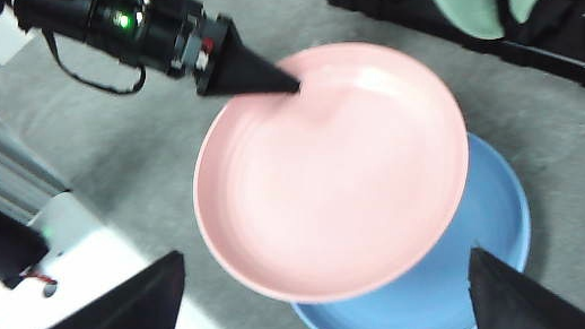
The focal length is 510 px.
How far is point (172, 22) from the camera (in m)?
0.36
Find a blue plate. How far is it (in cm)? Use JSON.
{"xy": [416, 315], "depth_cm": 37.7}
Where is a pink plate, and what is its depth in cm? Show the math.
Location: (329, 185)
Endpoints: (219, 261), (446, 87)
Apparent span = √((446 - 219)² + (261 - 87)²) = 286 px
Physical span ≈ 19.7 cm
Depth = focal length · physical span / apparent span = 510 · 19.7 / 286 = 35.1 cm
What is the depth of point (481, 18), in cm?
45.5
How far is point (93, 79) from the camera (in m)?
0.69
